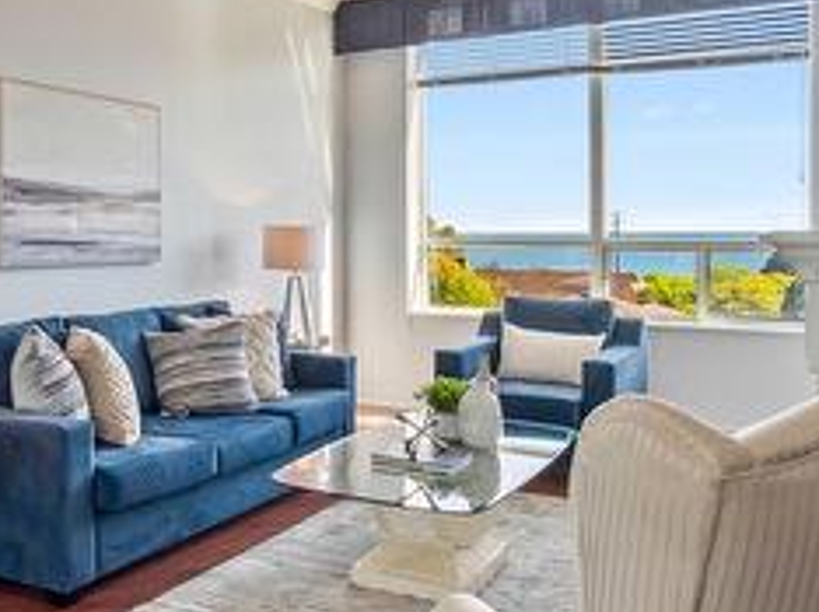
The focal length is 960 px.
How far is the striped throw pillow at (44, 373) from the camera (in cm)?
340.6
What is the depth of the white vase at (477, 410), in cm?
343.4
